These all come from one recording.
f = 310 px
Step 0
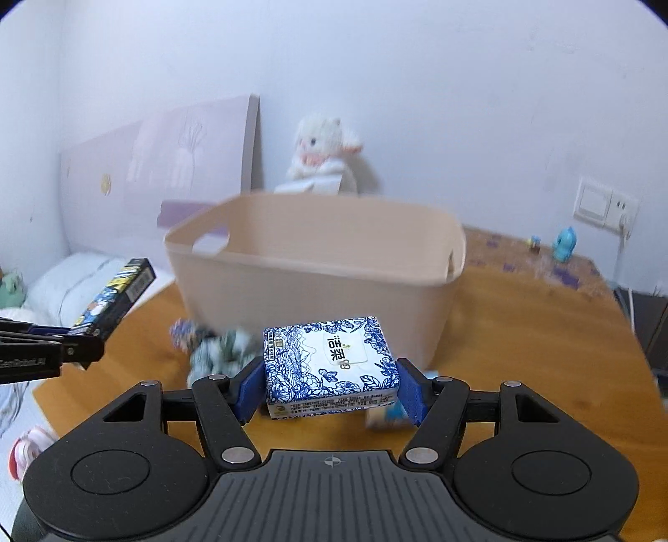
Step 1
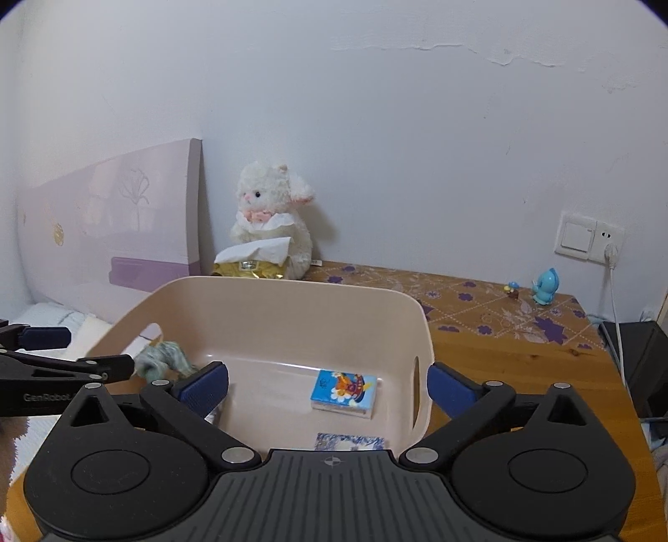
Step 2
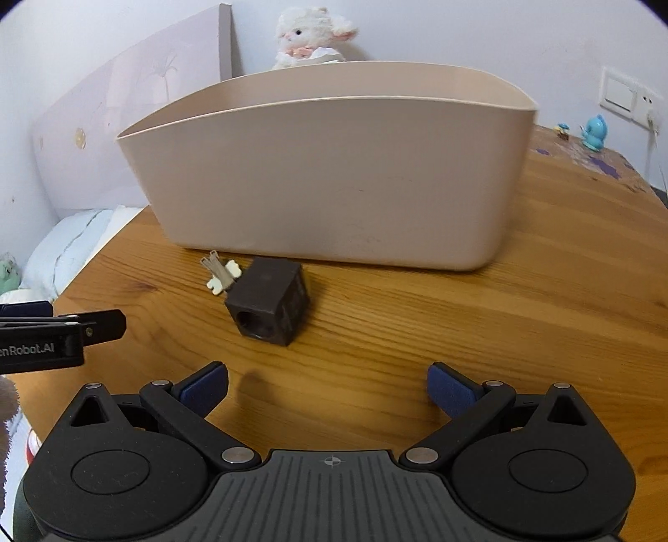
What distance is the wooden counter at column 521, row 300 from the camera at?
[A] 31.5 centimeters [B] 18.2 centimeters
B
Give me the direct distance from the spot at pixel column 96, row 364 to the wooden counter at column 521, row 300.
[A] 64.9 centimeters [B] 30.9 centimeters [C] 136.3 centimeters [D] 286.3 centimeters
B
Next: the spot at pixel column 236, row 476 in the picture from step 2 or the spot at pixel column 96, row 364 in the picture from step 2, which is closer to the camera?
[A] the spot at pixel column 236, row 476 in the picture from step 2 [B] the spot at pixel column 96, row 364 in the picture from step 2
A
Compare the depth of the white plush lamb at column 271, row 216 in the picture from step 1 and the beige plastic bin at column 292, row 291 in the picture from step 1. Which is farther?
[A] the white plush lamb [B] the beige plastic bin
A
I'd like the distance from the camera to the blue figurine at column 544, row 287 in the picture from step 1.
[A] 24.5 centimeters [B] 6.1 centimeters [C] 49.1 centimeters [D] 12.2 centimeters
C
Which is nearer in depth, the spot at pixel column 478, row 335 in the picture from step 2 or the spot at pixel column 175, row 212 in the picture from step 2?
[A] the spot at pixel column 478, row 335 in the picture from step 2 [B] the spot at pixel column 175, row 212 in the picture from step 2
A
